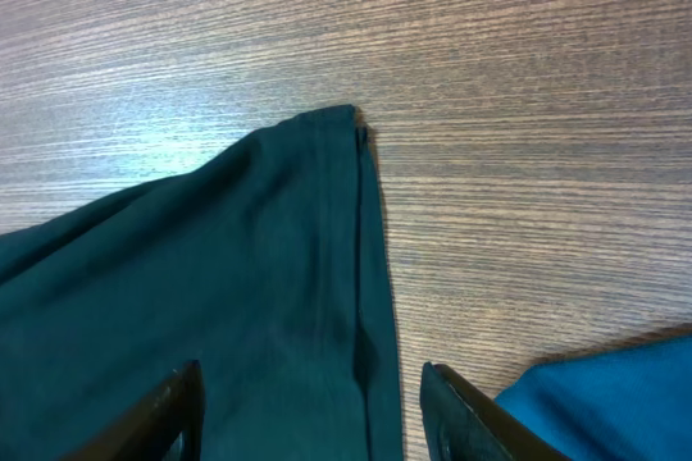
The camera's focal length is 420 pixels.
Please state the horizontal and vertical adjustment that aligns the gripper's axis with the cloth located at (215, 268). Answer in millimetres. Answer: Left 56 millimetres, then down 38 millimetres.
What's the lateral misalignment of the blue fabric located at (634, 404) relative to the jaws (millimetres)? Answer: Right 113 millimetres.
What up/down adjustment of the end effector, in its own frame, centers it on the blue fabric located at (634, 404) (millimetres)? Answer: Down 48 millimetres.
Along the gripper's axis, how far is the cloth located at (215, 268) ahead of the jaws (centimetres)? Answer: 11.8 centimetres.
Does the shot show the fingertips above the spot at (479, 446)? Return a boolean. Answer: True.
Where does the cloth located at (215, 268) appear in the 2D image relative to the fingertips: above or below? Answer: Above.
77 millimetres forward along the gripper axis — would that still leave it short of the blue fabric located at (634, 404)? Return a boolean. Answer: False
